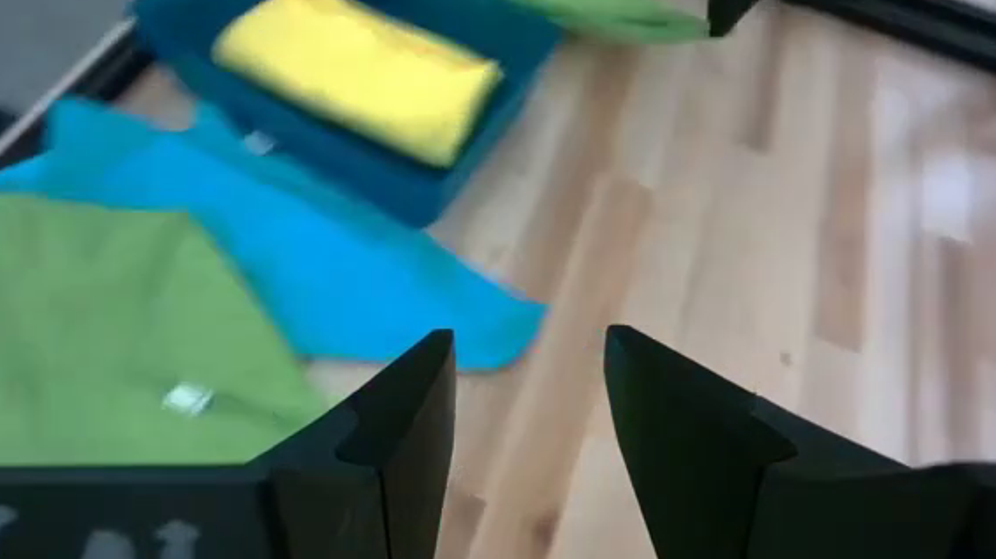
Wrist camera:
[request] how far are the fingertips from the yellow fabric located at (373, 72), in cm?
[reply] 36.9
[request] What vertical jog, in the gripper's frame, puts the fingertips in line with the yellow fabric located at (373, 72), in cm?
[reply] up by 3.7
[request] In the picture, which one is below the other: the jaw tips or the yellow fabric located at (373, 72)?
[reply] the jaw tips
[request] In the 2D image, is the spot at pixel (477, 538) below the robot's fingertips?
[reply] yes
